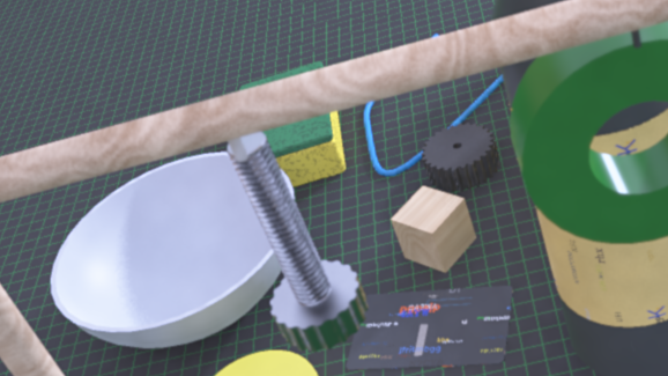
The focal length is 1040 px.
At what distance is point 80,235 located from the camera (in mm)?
650

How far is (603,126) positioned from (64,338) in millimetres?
387

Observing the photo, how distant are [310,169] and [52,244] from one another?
19.1cm

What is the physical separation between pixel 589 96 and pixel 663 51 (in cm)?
2.3

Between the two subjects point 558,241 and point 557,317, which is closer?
point 558,241

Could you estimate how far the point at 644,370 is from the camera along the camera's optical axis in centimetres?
48.3

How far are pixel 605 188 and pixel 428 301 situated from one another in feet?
0.944

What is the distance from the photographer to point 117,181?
2.529 ft

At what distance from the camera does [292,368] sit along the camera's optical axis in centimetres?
54.3

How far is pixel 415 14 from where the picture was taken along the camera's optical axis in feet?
2.710

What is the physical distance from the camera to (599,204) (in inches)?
11.76

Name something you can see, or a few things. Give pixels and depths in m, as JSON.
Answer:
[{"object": "bowl", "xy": [167, 257], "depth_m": 0.670}, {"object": "card", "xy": [433, 329], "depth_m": 0.558}, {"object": "gear", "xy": [460, 157], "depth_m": 0.635}]

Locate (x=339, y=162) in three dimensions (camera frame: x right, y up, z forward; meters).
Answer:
(0.003, 0.017, 0.686)

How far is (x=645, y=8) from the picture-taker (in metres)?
0.254

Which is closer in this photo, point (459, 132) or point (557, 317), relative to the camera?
point (557, 317)

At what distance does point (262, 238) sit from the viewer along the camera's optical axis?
0.649 m

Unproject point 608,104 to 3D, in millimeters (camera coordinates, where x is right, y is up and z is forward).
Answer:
(74, 22, 278)
